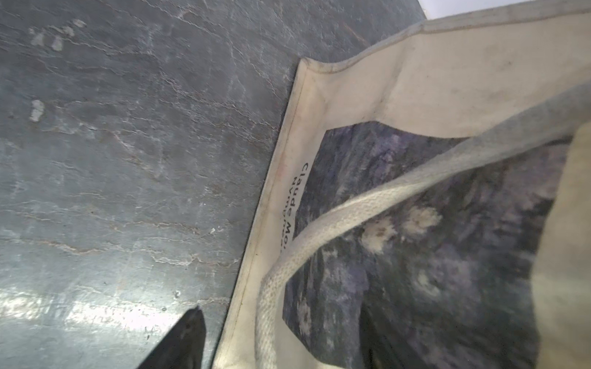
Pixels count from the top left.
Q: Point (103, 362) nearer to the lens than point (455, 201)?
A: no
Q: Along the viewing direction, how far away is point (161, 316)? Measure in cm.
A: The camera is 22.3 centimeters from point (161, 316).
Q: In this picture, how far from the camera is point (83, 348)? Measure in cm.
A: The camera is 18.6 centimeters from point (83, 348).
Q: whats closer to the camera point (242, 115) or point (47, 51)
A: The nearer one is point (47, 51).
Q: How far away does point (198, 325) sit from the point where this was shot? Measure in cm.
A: Looks like 9.3 centimeters.
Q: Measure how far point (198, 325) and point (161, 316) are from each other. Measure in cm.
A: approx 17.0 centimeters
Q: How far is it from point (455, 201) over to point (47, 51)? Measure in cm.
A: Around 28.0 centimeters.
